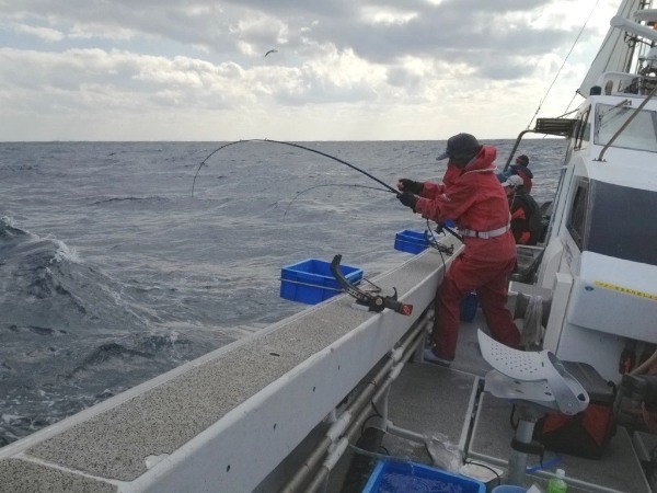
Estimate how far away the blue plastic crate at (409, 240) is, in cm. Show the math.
Opposite edges: (393, 242), (428, 242)
Real size ≈ 39.6 cm
Size in the image = 428 − 393 = 35 px
Focal length ≈ 550 px
Distance from the camera = focal length × real size / size in the image = 550 × 39.6 / 35 = 622.3 cm
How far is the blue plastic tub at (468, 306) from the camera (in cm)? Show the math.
Opposite edges: (473, 292), (465, 323)
Real size ≈ 32.5 cm
Size in the image = √((473 − 465)² + (323 − 292)²) = 32 px
Distance from the camera = focal length × real size / size in the image = 550 × 32.5 / 32 = 558.6 cm
